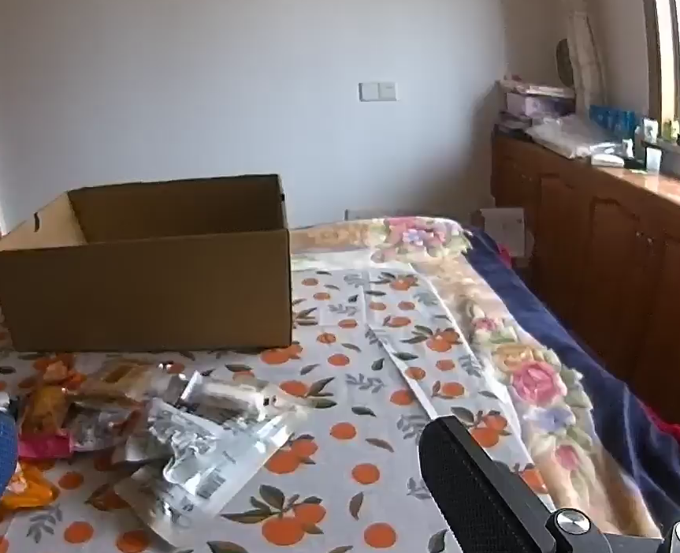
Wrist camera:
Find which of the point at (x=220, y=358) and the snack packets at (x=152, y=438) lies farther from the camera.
I think the point at (x=220, y=358).
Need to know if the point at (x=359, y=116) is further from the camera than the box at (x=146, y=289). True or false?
true
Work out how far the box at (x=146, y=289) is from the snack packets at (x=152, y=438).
roughly 0.17 meters
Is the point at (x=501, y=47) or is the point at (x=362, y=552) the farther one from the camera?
The point at (x=501, y=47) is more distant.
